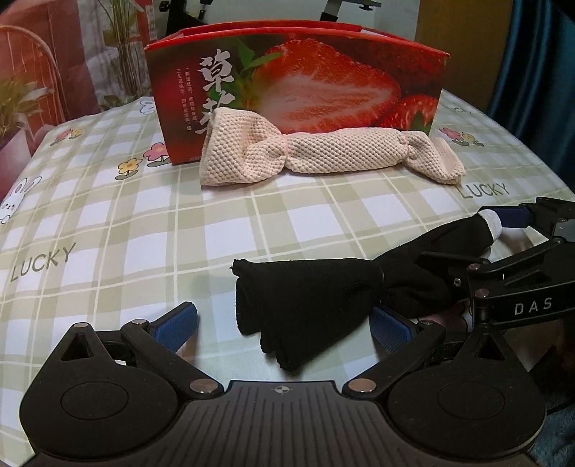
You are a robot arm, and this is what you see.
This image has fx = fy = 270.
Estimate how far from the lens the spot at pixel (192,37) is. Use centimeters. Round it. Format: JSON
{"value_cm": 16}
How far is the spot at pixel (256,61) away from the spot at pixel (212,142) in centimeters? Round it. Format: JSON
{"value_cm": 8}
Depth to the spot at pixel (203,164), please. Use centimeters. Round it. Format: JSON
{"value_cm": 21}
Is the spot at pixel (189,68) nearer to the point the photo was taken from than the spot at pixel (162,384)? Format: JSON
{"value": false}
